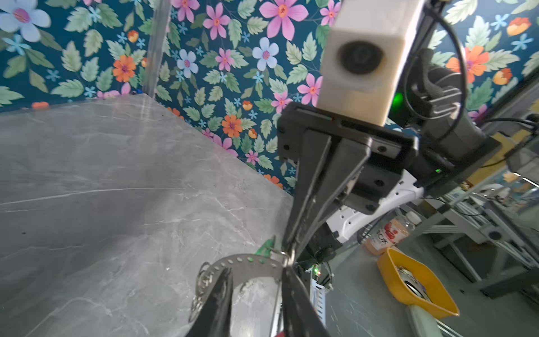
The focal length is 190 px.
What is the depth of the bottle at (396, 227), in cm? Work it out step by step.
Real size ~ 19.8 cm
Edge pixels: (372, 254), (411, 211)
Size in the image = sqrt((411 - 372)**2 + (254 - 211)**2) = 58 px
Depth = focal length * real size / size in the image = 190 * 19.8 / 58 = 64.9 cm
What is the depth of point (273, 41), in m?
0.60
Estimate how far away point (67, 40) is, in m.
0.47
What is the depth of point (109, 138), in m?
0.51
